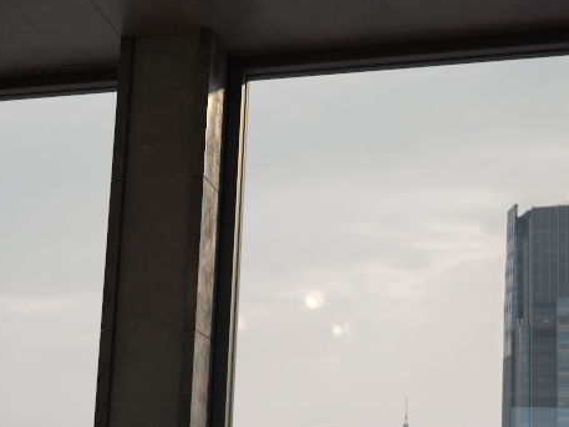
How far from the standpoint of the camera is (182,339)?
4.08 m

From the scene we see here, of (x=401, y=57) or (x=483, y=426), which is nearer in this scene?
(x=483, y=426)

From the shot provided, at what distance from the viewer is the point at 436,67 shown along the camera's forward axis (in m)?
4.48

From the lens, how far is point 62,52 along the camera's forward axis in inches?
183

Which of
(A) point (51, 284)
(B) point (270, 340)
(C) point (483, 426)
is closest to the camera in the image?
(C) point (483, 426)

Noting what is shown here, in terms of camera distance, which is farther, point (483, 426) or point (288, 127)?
point (288, 127)

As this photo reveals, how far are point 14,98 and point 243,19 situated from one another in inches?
46.7

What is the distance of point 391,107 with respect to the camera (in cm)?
447

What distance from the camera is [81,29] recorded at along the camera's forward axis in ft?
14.6

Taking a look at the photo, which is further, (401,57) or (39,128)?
(39,128)

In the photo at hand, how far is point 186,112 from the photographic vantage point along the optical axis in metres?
4.36

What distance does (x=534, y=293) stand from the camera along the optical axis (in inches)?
162

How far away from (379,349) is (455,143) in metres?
0.84

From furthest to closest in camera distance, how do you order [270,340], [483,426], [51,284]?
1. [51,284]
2. [270,340]
3. [483,426]

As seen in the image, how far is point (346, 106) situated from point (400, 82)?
8.8 inches

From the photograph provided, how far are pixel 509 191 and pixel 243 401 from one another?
1279mm

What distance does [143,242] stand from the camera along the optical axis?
4.24 meters

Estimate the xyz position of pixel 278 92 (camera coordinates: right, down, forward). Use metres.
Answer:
(-0.03, -0.48, 4.60)

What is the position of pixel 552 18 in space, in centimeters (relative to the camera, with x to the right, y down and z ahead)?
(98, -71, 431)

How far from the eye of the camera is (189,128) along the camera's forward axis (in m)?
4.34

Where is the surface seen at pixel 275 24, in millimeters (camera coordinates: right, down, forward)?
(-40, -719, 4382)

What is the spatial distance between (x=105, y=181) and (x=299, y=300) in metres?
1.01

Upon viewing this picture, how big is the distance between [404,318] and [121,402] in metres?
1.11
